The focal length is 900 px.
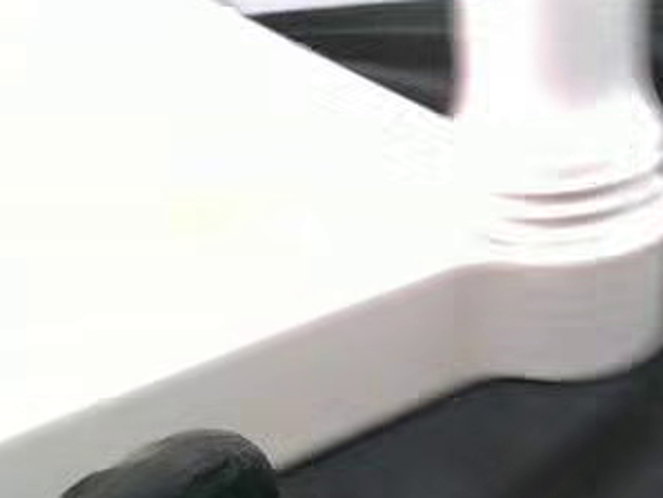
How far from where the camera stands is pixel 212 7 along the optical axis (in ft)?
1.52

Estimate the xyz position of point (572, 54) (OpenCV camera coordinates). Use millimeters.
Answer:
(50, -40, 186)

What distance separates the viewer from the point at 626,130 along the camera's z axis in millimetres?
195

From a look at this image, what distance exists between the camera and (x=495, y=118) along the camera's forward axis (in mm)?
196

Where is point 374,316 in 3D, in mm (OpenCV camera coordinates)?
(10, 15, 204)

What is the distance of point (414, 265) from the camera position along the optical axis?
20.7 centimetres

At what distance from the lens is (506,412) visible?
0.21m

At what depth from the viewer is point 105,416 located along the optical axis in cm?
18.5

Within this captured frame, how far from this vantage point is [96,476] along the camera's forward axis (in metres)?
0.08

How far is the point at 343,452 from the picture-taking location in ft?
0.69

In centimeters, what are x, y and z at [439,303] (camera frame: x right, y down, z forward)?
(2.5, 1.3, 20.9)

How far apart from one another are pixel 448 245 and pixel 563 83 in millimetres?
45

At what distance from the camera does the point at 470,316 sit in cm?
21.3
